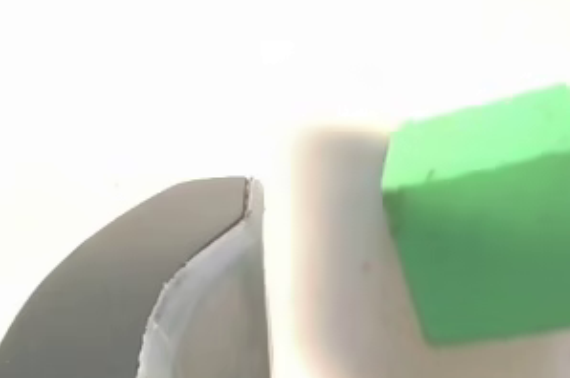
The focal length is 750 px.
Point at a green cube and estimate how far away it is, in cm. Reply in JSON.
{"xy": [492, 186], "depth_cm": 14.0}
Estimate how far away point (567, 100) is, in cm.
15.4
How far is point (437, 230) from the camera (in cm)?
14.7
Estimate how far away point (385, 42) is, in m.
0.172
